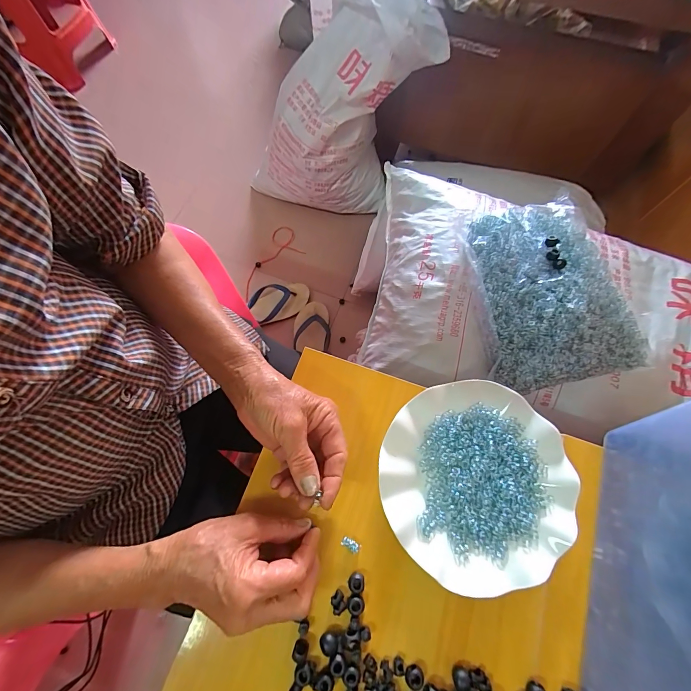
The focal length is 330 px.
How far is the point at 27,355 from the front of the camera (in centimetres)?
20.7

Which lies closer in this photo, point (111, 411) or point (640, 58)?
point (111, 411)

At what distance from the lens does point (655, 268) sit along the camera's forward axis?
1.744 feet

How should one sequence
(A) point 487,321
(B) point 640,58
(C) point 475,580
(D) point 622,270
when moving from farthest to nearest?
1. (B) point 640,58
2. (D) point 622,270
3. (A) point 487,321
4. (C) point 475,580

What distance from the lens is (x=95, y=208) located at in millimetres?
271

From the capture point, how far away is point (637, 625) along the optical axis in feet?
0.86

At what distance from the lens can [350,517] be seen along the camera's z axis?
32.8 centimetres

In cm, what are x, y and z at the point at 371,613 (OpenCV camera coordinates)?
(2.3, 24.2, 30.1)

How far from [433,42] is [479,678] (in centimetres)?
98.8

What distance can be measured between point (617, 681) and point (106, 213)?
553mm

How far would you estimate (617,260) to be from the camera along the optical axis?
0.52m

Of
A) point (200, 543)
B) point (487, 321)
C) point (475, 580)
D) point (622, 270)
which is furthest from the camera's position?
point (622, 270)

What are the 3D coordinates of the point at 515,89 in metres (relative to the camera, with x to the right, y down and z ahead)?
(0.414, -0.621, 0.810)

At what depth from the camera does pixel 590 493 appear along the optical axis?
0.41 metres

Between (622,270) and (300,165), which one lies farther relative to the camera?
(300,165)

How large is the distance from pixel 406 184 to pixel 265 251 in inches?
21.39

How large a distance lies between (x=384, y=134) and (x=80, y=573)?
3.748 feet

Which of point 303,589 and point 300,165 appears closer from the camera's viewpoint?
point 303,589

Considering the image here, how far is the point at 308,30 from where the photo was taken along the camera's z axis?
3.931 feet

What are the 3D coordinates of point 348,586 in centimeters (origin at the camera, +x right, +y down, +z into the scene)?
(0.3, 22.4, 31.0)

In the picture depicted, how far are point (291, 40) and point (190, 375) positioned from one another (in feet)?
4.84

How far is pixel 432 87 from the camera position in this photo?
32.41 inches

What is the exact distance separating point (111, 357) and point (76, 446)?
7.9cm
